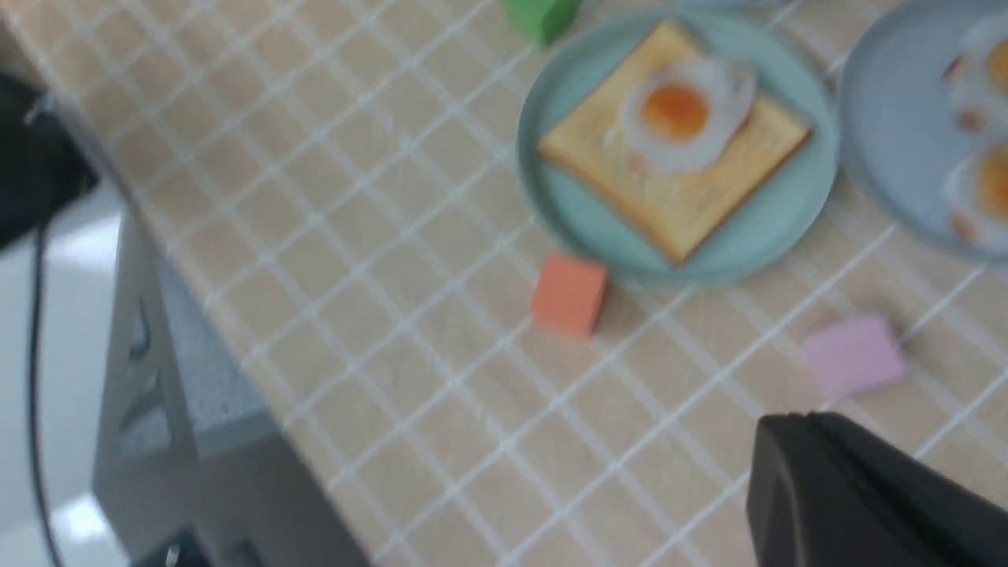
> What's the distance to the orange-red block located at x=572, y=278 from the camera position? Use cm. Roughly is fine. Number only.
39
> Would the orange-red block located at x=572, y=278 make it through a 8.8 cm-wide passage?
yes
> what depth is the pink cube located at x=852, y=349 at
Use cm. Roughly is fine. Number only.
36
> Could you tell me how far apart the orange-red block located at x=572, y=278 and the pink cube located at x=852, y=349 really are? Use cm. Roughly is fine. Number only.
15
